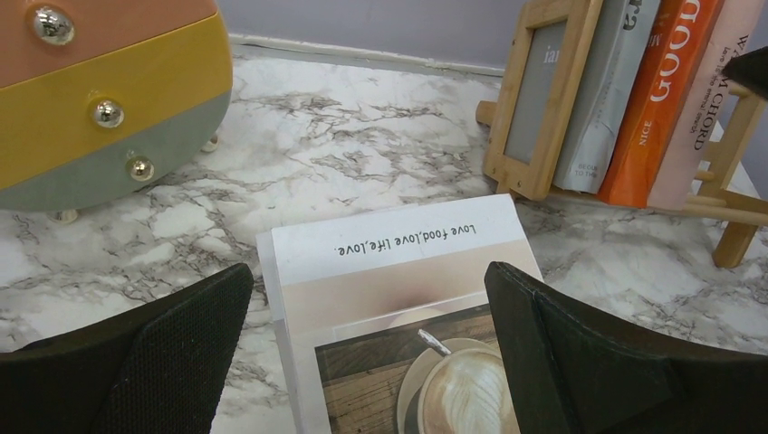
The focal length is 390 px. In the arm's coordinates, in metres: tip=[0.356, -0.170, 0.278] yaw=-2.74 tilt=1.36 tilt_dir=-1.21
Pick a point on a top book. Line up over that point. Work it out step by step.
Top book: pixel (374, 275)
Where the gripper would land: (345, 314)
Error right in the picture: about 0.015 m
Error up in the picture: about 0.022 m
Picture right, in the arm's axes = (cos(yaw), sin(yaw)) = (cos(-2.74), sin(-2.74)) = (-0.920, -0.391)
Picture up, in the arm's axes = (-sin(yaw), cos(yaw)) = (0.391, -0.920)
Move = error right * picture right + error up * picture up = 0.015 * (-0.920, -0.391) + 0.022 * (0.391, -0.920) = (-0.005, -0.026) m
Goal = tip + move = (0.356, -0.170) + (-0.005, -0.026) = (0.351, -0.196) m
Distance to move = sqrt((-0.005)^2 + (-0.026)^2) = 0.026 m
Lined up already (within 0.02 m)? 0.026 >= 0.02, so no
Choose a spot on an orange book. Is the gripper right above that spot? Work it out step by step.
Orange book: pixel (630, 176)
Where the gripper would land: (345, 314)
Error right in the picture: about 0.249 m
Error up in the picture: about 0.141 m
Picture right, in the arm's axes = (cos(yaw), sin(yaw)) = (cos(-2.74), sin(-2.74)) = (-0.920, -0.391)
Picture up, in the arm's axes = (-sin(yaw), cos(yaw)) = (0.391, -0.920)
Move = error right * picture right + error up * picture up = 0.249 * (-0.920, -0.391) + 0.141 * (0.391, -0.920) = (-0.174, -0.227) m
Goal = tip + move = (0.356, -0.170) + (-0.174, -0.227) = (0.182, -0.397) m
Distance to move = sqrt((-0.174)^2 + (-0.227)^2) = 0.286 m
Lined up (within 0.02 m)? 0.286 >= 0.02, so no
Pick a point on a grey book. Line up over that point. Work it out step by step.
Grey book: pixel (599, 95)
Where the gripper would land: (345, 314)
Error right in the picture: about 0.214 m
Error up in the picture: about 0.205 m
Picture right, in the arm's axes = (cos(yaw), sin(yaw)) = (cos(-2.74), sin(-2.74)) = (-0.920, -0.391)
Picture up, in the arm's axes = (-sin(yaw), cos(yaw)) = (0.391, -0.920)
Move = error right * picture right + error up * picture up = 0.214 * (-0.920, -0.391) + 0.205 * (0.391, -0.920) = (-0.117, -0.272) m
Goal = tip + move = (0.356, -0.170) + (-0.117, -0.272) = (0.239, -0.442) m
Distance to move = sqrt((-0.117)^2 + (-0.272)^2) = 0.296 m
Lined up already (within 0.02 m)? 0.296 >= 0.02, so no
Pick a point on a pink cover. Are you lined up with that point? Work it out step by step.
Pink cover: pixel (737, 22)
Where the gripper would land: (345, 314)
Error right in the picture: about 0.307 m
Error up in the picture: about 0.244 m
Picture right, in the arm's axes = (cos(yaw), sin(yaw)) = (cos(-2.74), sin(-2.74)) = (-0.920, -0.391)
Picture up, in the arm's axes = (-sin(yaw), cos(yaw)) = (0.391, -0.920)
Move = error right * picture right + error up * picture up = 0.307 * (-0.920, -0.391) + 0.244 * (0.391, -0.920) = (-0.187, -0.345) m
Goal = tip + move = (0.356, -0.170) + (-0.187, -0.345) = (0.169, -0.515) m
Distance to move = sqrt((-0.187)^2 + (-0.345)^2) = 0.392 m
Lined up (within 0.02 m)? 0.392 >= 0.02, so no
